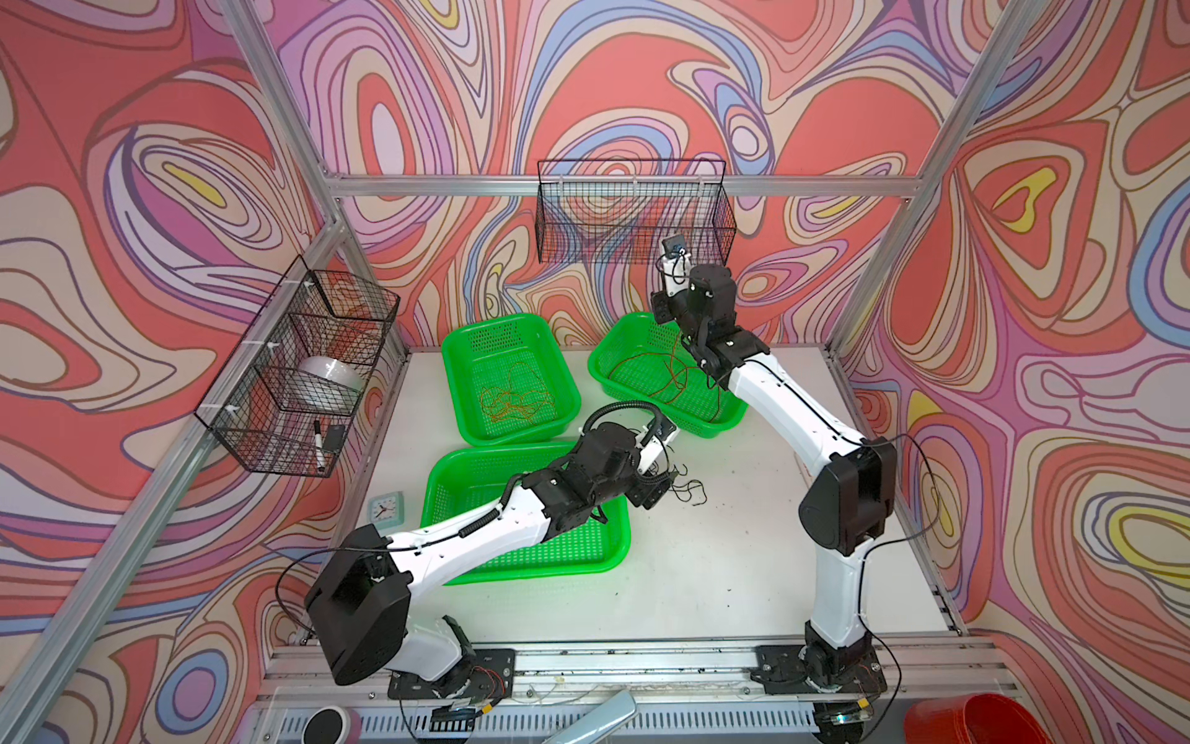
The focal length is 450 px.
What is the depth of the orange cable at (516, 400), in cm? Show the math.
Edges: (491, 418), (542, 382)
Actual size ≈ 15.6 cm
Size in pixels = √((542 - 491)² + (418 - 382)²) = 62 px
Distance = focal length · actual size / size in pixels = 450 · 15.6 / 62 = 113.2 cm
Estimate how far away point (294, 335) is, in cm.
79.0
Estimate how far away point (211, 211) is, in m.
0.659
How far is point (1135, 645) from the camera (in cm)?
56.9
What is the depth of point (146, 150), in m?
0.562
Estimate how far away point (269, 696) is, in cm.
72.8
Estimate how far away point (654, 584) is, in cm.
84.8
